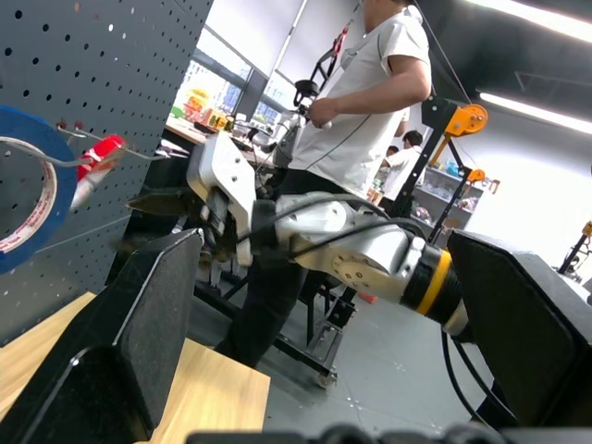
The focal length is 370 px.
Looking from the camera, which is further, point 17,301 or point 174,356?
point 17,301

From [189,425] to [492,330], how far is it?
14.47 inches

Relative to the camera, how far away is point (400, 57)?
1010mm

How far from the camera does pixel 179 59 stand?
533 millimetres

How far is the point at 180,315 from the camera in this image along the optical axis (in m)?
0.088

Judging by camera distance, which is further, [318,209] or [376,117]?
[376,117]

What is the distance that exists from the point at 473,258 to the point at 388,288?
23.9cm

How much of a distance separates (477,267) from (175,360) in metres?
0.076

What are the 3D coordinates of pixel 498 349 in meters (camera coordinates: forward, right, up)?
(0.081, 0.045, -0.028)

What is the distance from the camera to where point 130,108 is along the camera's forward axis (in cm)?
45.3

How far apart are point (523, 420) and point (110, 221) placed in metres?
0.557

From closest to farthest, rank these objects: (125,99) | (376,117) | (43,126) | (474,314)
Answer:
(474,314)
(43,126)
(125,99)
(376,117)

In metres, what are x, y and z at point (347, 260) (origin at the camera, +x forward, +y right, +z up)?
(0.326, 0.046, -0.033)

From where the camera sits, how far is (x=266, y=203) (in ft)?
1.109

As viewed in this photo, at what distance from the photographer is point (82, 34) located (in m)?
0.323

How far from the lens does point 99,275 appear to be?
55.7cm

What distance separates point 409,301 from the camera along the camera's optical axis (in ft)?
1.062

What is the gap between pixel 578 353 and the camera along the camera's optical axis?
0.062 meters

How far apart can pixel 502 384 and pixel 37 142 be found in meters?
0.292

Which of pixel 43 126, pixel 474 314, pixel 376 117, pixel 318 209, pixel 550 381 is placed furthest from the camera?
pixel 376 117

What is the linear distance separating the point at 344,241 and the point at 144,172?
0.379 m

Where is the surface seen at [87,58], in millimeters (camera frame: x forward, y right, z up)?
(342, -197, 156)

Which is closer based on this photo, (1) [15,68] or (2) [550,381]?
(2) [550,381]
